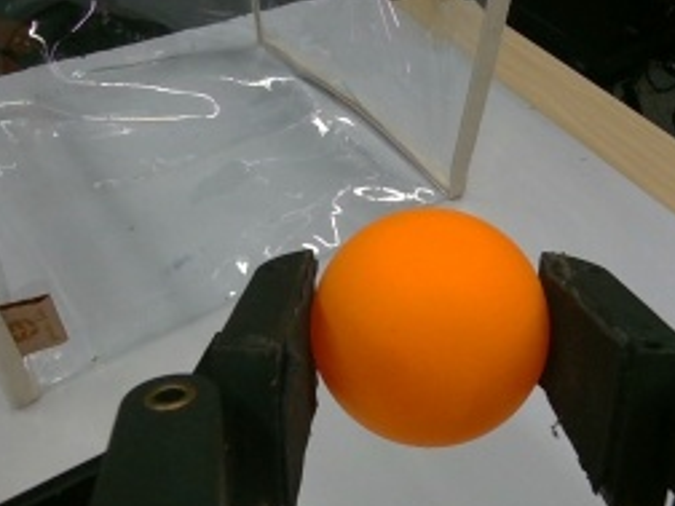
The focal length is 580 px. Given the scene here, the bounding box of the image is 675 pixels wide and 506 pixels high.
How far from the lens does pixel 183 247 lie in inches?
12.28

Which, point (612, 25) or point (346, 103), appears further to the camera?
point (612, 25)

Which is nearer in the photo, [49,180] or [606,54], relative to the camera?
[49,180]

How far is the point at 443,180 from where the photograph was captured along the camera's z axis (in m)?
0.35

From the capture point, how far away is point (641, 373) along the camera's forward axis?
66 mm

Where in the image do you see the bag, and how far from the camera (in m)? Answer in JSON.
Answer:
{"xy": [162, 145], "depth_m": 0.362}

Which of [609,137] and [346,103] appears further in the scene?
[609,137]

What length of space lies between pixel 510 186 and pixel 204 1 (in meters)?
0.24

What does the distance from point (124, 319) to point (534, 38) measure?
1.57 meters

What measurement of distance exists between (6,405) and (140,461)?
232 millimetres

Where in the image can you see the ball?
(432, 322)

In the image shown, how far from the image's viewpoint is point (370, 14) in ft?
1.26

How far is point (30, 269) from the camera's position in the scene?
299mm

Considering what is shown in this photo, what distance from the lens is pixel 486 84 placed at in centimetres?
28.9

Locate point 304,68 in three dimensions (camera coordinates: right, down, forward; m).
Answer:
(-0.023, -0.130, 0.413)

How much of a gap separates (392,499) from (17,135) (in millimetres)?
301

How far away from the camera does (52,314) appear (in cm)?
22.8

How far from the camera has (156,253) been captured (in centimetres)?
30.9

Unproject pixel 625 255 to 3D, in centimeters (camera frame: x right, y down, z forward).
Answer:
(16.4, 0.1, 31.9)
